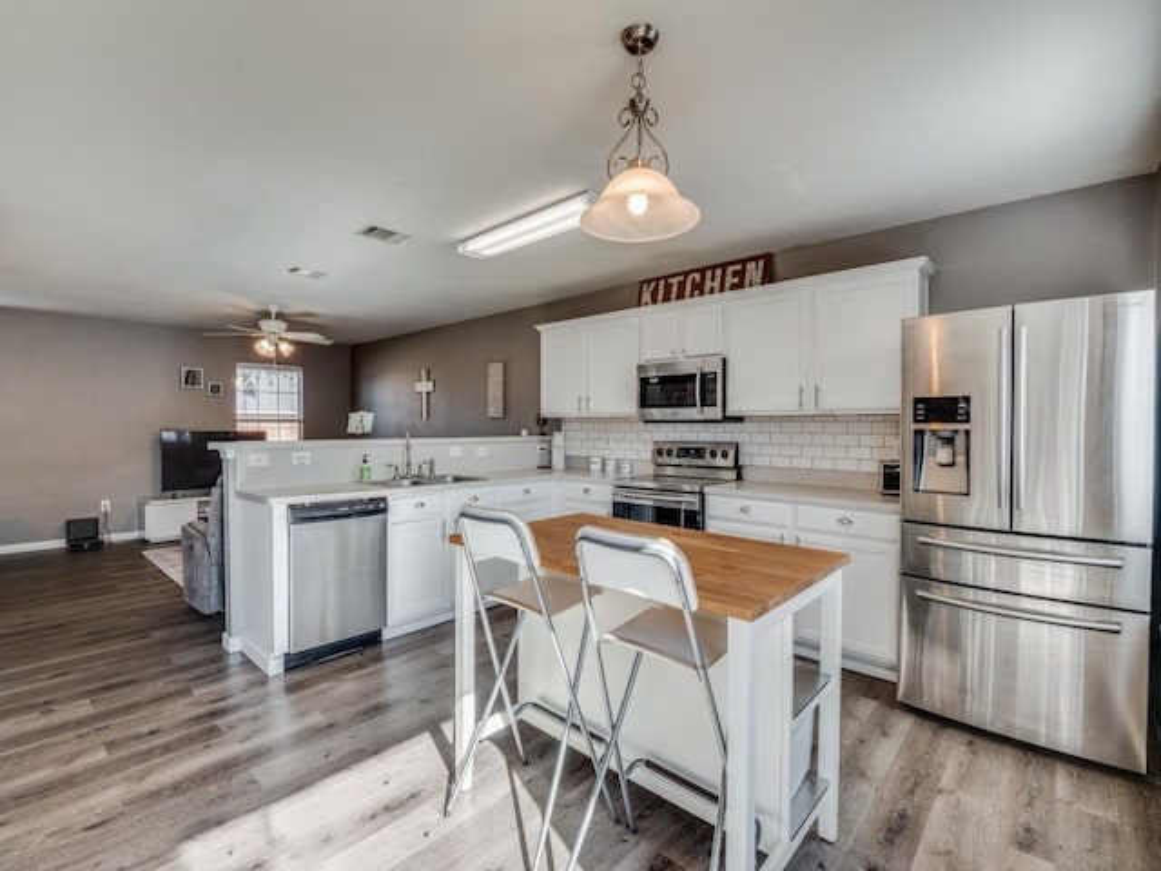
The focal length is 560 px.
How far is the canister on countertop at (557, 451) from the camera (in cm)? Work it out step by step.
Edge pixels: (558, 431), (558, 471)
Real size ~ 37.0 cm
Size in the image = 471 - 431 = 40 px
Depth = focal length * real size / size in the image = 560 * 37.0 / 40 = 518.0 cm
